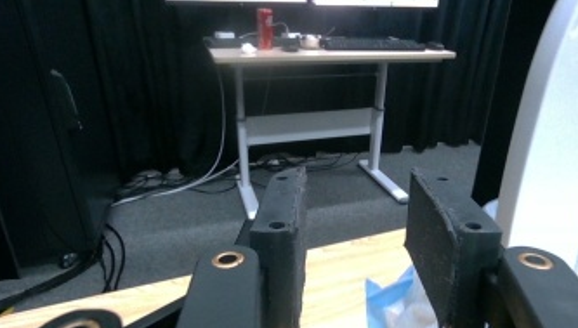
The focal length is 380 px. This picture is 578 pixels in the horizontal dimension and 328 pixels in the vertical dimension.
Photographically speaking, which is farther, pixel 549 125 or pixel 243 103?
pixel 243 103

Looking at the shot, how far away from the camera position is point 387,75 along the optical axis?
6.931 ft

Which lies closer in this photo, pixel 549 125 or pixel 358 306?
pixel 549 125

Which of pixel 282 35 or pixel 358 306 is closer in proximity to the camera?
pixel 358 306

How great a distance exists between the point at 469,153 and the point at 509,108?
102.5 centimetres

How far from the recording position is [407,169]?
2.19 m

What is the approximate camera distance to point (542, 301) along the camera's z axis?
0.183 feet

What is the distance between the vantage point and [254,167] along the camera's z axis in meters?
2.20

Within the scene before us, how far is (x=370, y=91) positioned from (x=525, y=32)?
0.80 metres

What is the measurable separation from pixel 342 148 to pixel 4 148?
160.3cm

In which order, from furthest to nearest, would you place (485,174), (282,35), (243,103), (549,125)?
(243,103), (282,35), (485,174), (549,125)

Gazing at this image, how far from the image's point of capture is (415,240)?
0.10 m

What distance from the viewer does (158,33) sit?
71.21 inches

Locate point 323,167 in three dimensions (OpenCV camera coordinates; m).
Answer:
(0.207, 0.021, 2.195)

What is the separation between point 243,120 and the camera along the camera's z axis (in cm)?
178.9

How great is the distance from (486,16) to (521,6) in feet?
3.33

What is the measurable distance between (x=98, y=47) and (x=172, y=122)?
453 mm

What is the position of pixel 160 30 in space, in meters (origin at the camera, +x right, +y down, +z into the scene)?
(-0.582, -0.610, 1.802)

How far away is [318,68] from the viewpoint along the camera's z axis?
189.6 cm

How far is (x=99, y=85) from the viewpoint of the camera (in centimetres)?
178.3

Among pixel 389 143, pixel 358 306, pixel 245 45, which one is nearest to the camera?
pixel 358 306

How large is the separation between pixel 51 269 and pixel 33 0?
2.936ft

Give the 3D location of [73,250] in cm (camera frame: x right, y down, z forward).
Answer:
(-77.4, 31.6, 141.7)
